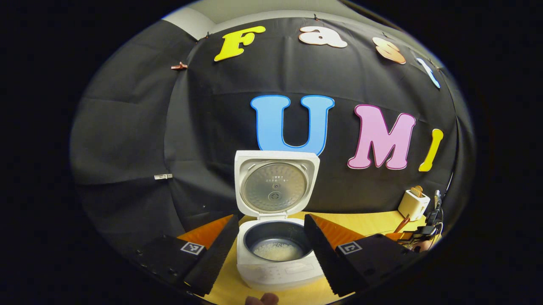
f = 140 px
Question: The point at (174, 203) — depth?
Answer: Looks like 0.570 m.

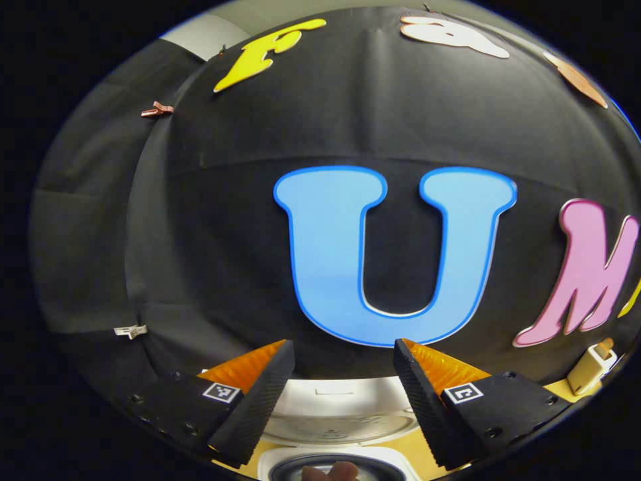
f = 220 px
Question: The point at (373, 316) — depth?
Answer: Looks like 0.298 m.

